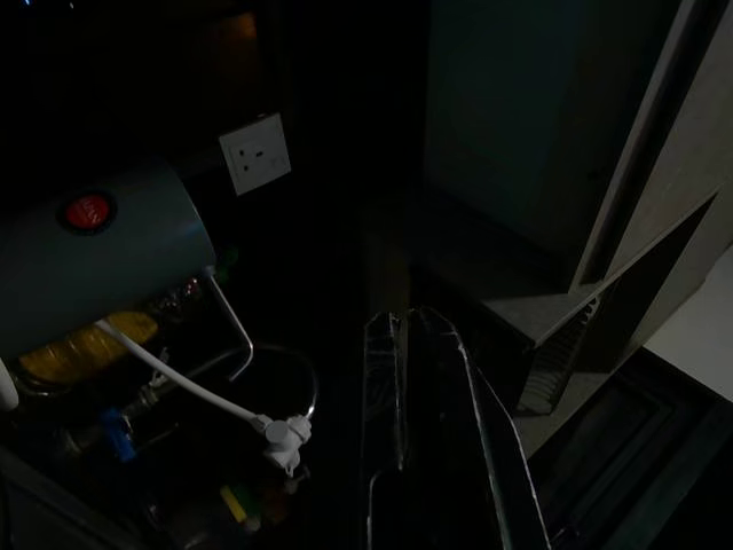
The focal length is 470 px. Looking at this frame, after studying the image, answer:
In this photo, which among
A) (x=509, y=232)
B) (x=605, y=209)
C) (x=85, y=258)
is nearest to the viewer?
(x=85, y=258)

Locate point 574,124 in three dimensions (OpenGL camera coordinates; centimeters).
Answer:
(22.8, 16.4, -52.7)

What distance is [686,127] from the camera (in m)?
0.514

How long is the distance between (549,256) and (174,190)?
49.4 centimetres

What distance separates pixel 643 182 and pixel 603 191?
49 millimetres

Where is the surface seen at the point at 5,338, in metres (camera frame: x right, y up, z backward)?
(-0.317, -0.060, -0.400)

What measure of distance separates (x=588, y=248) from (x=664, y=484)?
2.647 feet

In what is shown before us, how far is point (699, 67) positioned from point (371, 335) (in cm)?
51.6

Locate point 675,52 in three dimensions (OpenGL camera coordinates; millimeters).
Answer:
(279, 200, -431)

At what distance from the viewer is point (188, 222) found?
451 millimetres

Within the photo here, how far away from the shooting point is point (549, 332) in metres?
0.594

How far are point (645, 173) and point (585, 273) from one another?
0.153 metres

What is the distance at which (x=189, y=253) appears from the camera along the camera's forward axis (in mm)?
461

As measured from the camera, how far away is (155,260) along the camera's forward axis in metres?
0.443

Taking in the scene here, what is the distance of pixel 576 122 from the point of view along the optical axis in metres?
0.524

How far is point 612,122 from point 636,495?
0.950 metres

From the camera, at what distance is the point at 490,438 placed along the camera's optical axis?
6.9cm

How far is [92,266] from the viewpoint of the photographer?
0.414m

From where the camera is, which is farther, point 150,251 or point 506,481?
point 150,251

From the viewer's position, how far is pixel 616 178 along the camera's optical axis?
1.703 ft

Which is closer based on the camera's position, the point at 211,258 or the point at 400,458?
the point at 400,458

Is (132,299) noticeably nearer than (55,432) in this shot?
Yes

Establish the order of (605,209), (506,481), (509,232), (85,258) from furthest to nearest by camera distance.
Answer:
(509,232) → (605,209) → (85,258) → (506,481)
